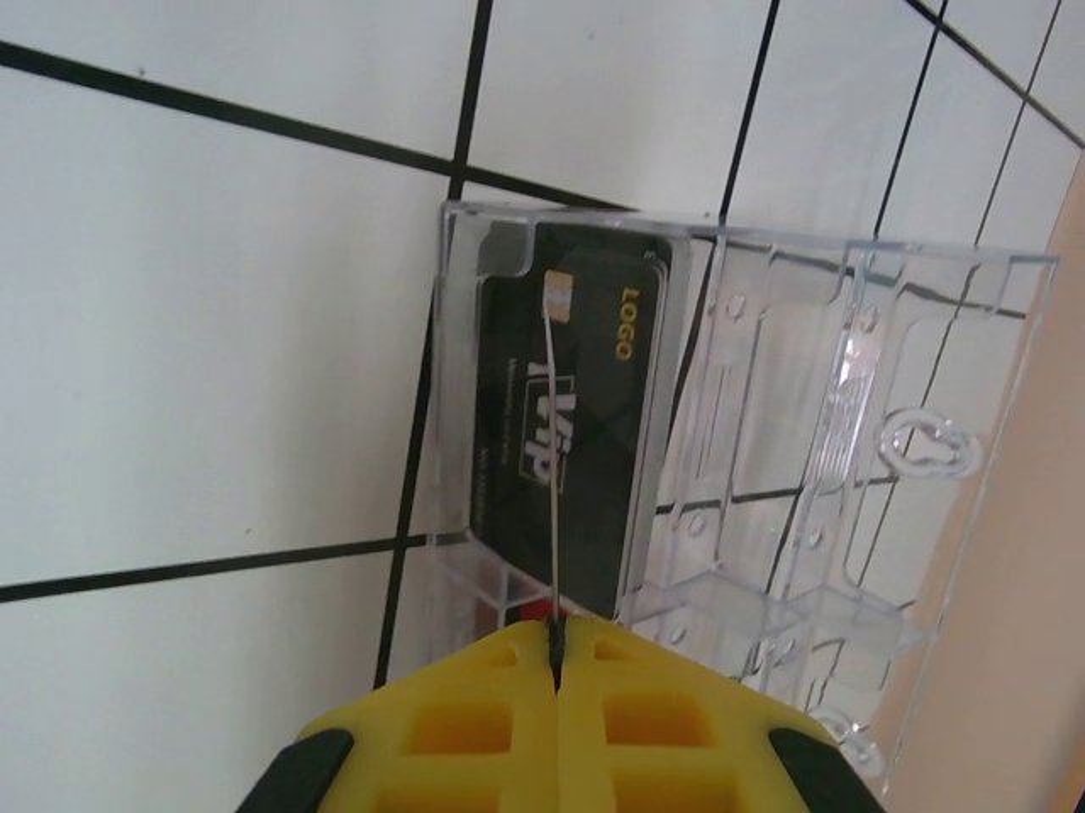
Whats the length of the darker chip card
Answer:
approx. 8.5 centimetres
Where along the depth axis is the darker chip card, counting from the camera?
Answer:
approx. 14.2 centimetres
